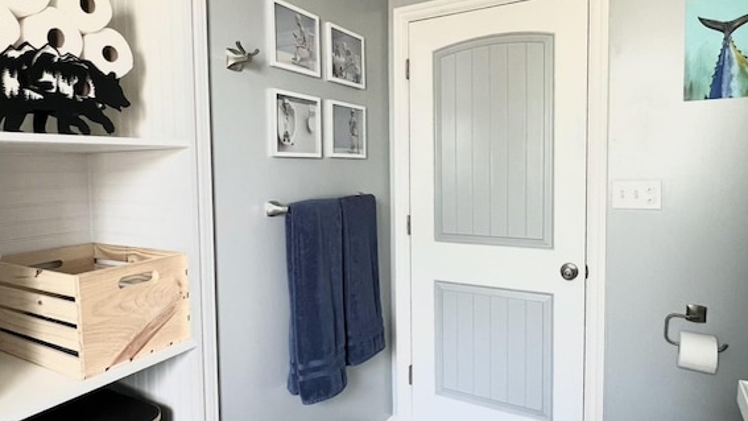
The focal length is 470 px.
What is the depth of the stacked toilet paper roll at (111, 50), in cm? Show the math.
Edges: (82, 53), (132, 53)
True span ≈ 12.7 cm
Apparent span = 132 − 82 = 50 px
Depth = focal length × true span ÷ apparent span = 470 × 12.7 ÷ 50 = 119.4 cm
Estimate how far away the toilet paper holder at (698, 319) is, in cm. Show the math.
Edges: (666, 343), (726, 343)
True span ≈ 21.3 cm
Apparent span = 726 − 666 = 60 px
Depth = focal length × true span ÷ apparent span = 470 × 21.3 ÷ 60 = 166.8 cm
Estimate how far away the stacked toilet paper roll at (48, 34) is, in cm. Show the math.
Edges: (20, 36), (82, 36)
True span ≈ 13.7 cm
Apparent span = 82 − 20 = 62 px
Depth = focal length × true span ÷ apparent span = 470 × 13.7 ÷ 62 = 103.9 cm
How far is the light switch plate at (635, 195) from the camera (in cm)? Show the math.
Edges: (610, 195), (661, 195)
True span ≈ 19.3 cm
Apparent span = 661 − 610 = 51 px
Depth = focal length × true span ÷ apparent span = 470 × 19.3 ÷ 51 = 177.9 cm
